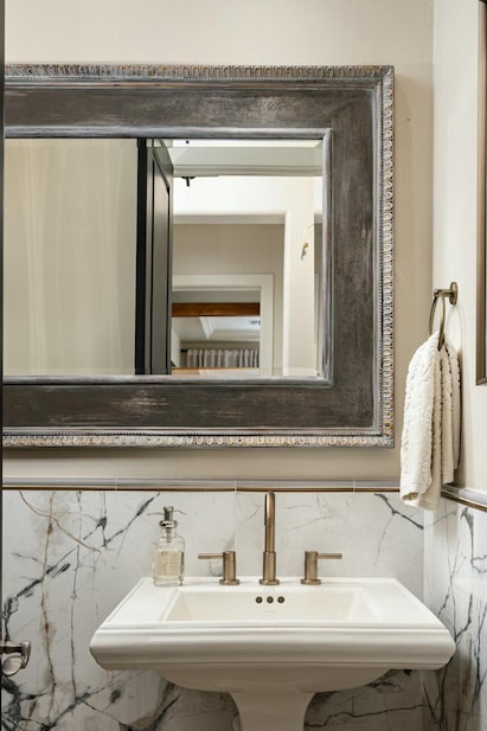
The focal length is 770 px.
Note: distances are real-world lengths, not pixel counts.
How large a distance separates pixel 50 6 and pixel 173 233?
627 mm

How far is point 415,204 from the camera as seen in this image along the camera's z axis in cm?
190

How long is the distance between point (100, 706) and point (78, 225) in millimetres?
1164

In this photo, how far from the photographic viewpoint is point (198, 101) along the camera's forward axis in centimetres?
192

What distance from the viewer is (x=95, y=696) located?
1797mm

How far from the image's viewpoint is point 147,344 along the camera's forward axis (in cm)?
187

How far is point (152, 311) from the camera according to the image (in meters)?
1.88

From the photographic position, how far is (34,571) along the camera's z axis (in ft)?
6.02

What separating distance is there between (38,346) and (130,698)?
0.88m

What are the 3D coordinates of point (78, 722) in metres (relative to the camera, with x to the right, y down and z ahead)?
(-0.40, 0.86, 1.79)

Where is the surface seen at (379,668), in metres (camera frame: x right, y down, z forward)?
(0.25, 0.55, 1.34)

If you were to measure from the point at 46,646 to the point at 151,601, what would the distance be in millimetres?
403

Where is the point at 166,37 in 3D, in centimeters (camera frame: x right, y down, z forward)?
(-18, -79, 195)

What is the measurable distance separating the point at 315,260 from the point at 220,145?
0.36m

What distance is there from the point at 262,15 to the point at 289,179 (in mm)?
395

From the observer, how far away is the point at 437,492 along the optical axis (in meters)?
1.59

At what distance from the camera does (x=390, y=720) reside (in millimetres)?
1778

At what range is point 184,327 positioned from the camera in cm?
186
